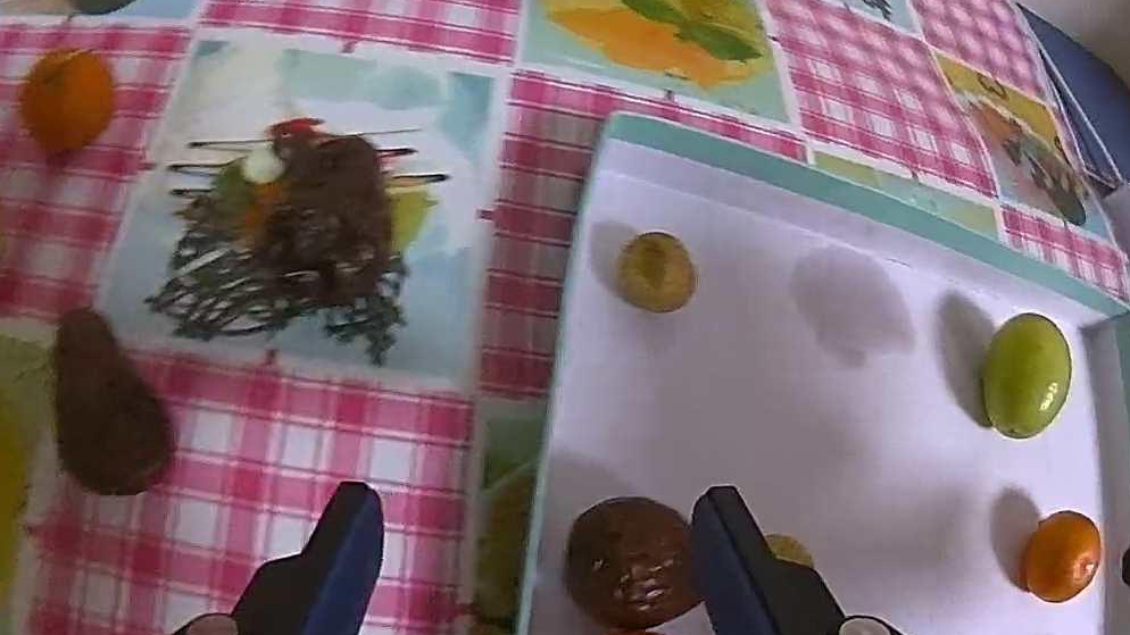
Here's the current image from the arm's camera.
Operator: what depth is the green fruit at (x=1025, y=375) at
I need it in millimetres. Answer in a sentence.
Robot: Measured from the camera, the green fruit at (x=1025, y=375) is 214 millimetres away.
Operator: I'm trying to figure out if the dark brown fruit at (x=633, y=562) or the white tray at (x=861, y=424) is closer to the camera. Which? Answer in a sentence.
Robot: Looking at the dark brown fruit at (x=633, y=562) and the white tray at (x=861, y=424), what sits nearer the lens is the dark brown fruit.
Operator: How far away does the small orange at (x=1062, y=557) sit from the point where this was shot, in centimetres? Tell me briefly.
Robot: The depth of the small orange at (x=1062, y=557) is 19.3 centimetres.
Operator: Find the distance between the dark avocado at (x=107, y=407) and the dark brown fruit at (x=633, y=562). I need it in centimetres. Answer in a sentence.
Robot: In the real scene, the dark avocado at (x=107, y=407) and the dark brown fruit at (x=633, y=562) are separated by 13.6 centimetres, point to point.
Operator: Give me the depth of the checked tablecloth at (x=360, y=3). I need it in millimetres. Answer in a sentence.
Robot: The checked tablecloth at (x=360, y=3) has a depth from the camera of 244 millimetres.
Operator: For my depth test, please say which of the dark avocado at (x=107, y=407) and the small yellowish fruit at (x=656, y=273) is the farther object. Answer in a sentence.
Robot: Of the pair the dark avocado at (x=107, y=407) and the small yellowish fruit at (x=656, y=273), the one farther out is the small yellowish fruit.
